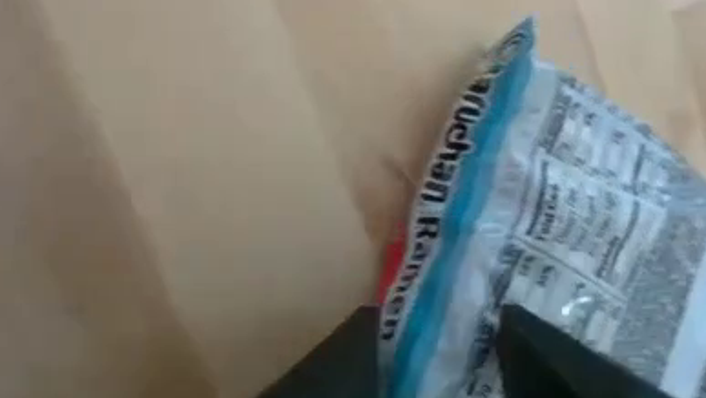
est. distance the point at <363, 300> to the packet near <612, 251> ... 0.055 meters
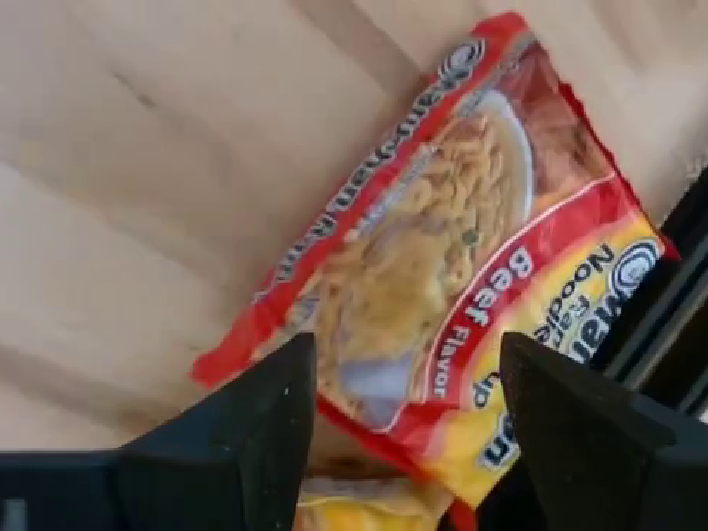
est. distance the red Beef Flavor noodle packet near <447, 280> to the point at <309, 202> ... 0.050 meters
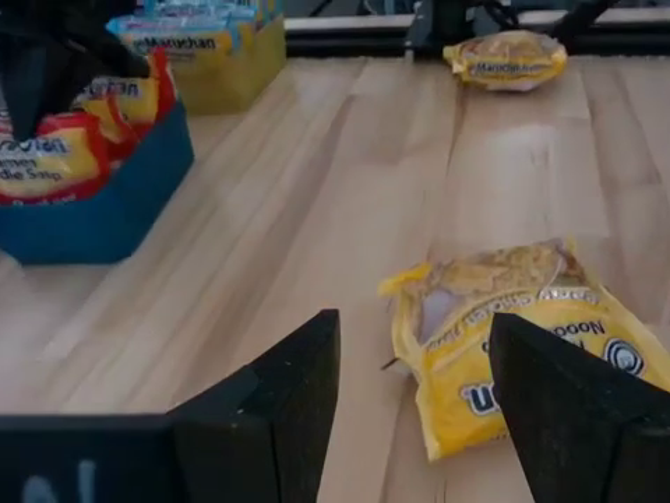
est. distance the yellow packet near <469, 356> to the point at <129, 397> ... 0.209 meters
